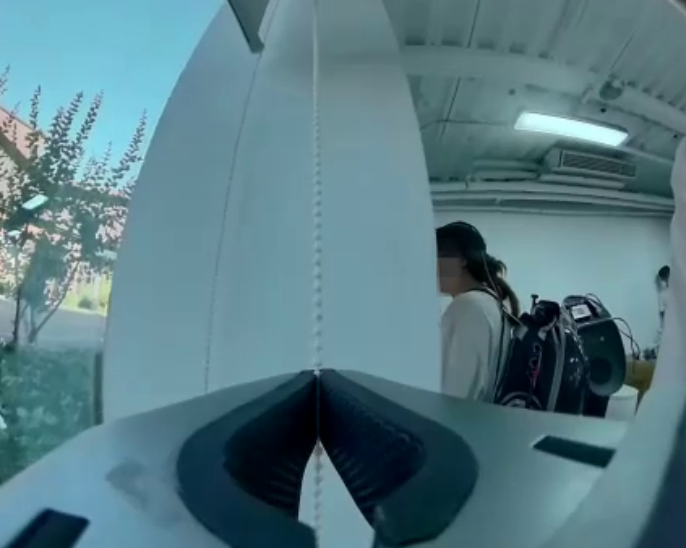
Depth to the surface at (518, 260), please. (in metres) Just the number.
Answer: 2.519
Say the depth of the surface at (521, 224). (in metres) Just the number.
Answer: 2.591
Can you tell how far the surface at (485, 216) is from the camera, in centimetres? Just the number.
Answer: 264.7
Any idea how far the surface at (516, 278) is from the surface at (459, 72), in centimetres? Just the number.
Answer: 217.1
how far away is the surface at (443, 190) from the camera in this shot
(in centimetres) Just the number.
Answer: 234.4
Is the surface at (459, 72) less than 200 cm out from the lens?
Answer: Yes.
